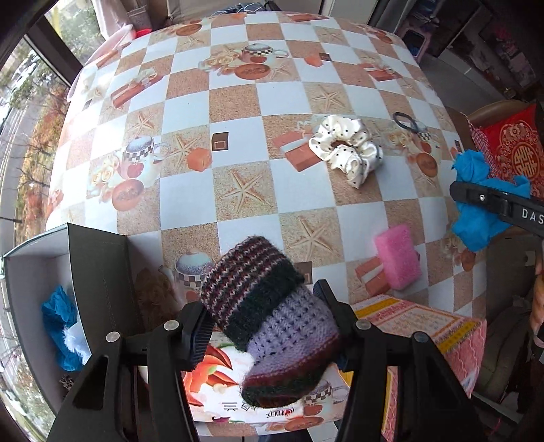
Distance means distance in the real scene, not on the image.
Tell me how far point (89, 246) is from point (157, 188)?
0.107 m

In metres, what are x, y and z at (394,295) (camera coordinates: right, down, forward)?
(0.159, 0.079, 0.216)

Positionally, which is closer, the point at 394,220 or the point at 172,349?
the point at 172,349

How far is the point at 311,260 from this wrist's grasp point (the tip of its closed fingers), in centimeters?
9.8

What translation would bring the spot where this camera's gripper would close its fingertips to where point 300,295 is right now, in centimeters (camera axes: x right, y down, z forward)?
(1.4, -0.9, -4.8)

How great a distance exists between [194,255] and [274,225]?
91 millimetres

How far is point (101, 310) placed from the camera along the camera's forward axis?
0.441 feet

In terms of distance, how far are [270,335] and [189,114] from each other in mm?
268

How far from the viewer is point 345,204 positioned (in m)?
0.225

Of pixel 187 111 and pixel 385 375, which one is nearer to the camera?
pixel 385 375

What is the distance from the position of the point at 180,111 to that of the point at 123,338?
0.887 feet

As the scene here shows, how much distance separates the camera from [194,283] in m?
0.209

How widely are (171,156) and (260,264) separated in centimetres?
20.5

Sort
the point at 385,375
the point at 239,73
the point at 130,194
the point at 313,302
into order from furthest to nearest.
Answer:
the point at 239,73 > the point at 130,194 > the point at 313,302 > the point at 385,375

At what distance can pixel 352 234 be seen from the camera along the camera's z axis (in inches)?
8.71

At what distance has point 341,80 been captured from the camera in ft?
0.805

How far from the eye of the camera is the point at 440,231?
9.00 inches

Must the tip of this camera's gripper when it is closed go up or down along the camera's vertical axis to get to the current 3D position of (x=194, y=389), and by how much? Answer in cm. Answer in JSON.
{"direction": "down", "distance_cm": 10.1}

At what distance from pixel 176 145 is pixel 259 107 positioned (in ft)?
0.377

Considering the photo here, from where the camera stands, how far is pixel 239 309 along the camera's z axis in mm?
79

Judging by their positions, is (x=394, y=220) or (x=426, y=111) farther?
(x=426, y=111)

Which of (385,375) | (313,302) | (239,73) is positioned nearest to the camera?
(385,375)

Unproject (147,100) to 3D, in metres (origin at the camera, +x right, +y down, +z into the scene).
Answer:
(-0.180, -0.198, 0.229)

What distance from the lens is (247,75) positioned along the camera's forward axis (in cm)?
23.8

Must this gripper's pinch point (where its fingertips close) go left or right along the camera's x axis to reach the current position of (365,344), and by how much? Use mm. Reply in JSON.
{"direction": "right", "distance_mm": 37}

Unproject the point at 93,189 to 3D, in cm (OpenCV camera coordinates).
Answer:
(-24.4, -6.0, 21.4)

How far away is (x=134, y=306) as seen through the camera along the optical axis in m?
0.195
